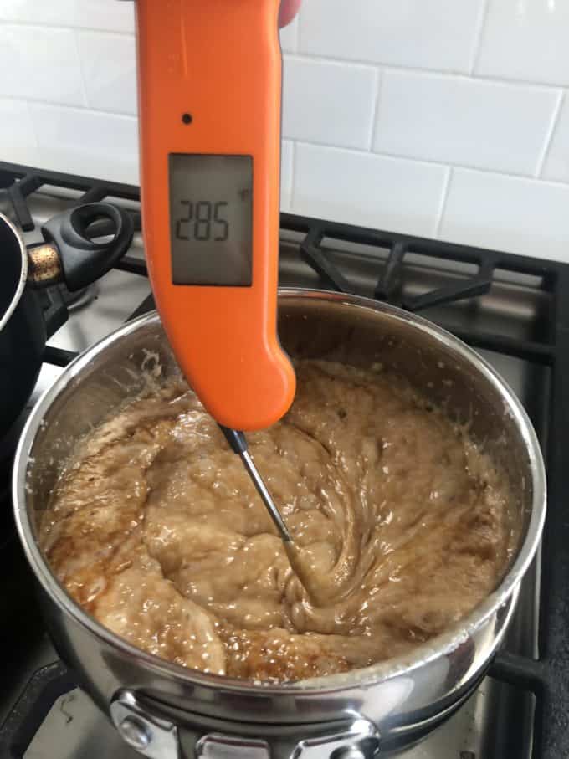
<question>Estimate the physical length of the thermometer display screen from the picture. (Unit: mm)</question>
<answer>close to 39 mm</answer>
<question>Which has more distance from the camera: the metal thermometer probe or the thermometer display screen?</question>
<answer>The metal thermometer probe is further away.</answer>
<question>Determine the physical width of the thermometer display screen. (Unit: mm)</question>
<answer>It's about 25 mm across.</answer>
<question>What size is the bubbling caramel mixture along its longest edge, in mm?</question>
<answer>I'd guess 176 mm.</answer>
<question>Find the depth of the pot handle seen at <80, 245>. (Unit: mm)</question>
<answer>Looks like 422 mm.</answer>
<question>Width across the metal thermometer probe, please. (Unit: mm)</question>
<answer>My estimate is 4 mm.</answer>
